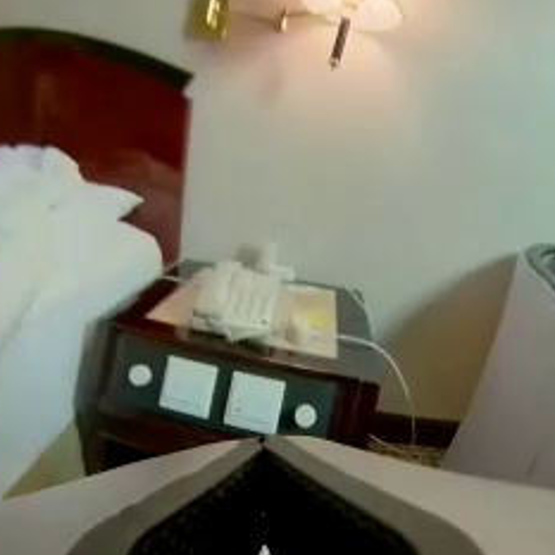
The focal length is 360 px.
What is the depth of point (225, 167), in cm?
97.7
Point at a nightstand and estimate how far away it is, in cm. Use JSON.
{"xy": [303, 396], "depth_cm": 56.9}
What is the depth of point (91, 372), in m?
0.612
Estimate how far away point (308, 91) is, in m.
0.891
